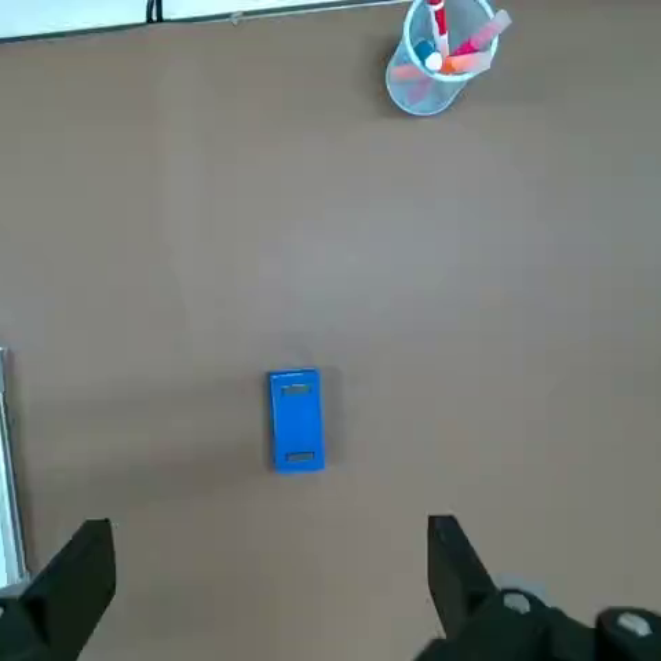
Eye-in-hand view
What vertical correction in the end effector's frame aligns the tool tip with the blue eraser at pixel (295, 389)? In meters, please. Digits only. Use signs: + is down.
0.051
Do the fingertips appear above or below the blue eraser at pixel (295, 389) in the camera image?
below
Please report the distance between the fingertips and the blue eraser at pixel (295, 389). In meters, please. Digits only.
0.405
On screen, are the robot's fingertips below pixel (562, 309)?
yes
